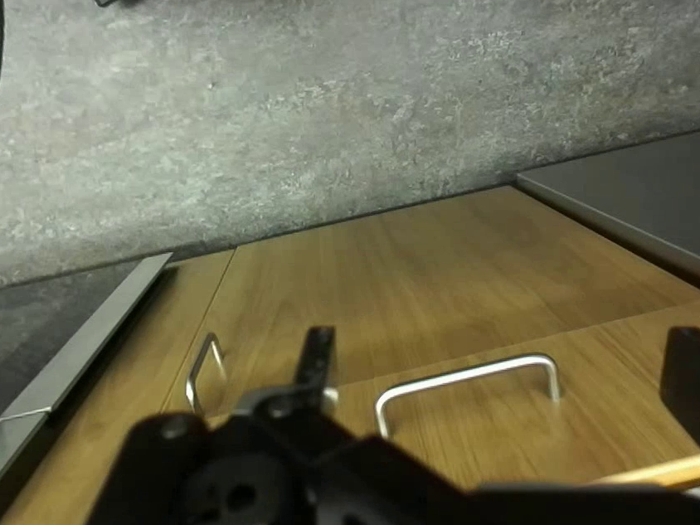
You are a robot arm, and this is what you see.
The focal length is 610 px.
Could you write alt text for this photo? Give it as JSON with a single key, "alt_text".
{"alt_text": "Tilted view of wooden cabinet fronts with metal handles beside a mottled grey surface, with dark blurry gripper parts in the foreground."}
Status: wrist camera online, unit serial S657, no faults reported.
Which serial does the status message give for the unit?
S657
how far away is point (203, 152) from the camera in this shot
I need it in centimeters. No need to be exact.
Around 104 centimetres
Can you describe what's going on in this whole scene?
The camera looks at an angle towards light wood cabinet fronts fitted with silver bar handles. A mottled grey surface fills the upper part of the view, and flat grey panels sit at the left and right. Dark, out-of-focus gripper parts cover some of the bottom of the picture.
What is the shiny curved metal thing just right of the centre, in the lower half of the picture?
A metal handle
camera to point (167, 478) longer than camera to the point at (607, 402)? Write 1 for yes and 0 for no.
0
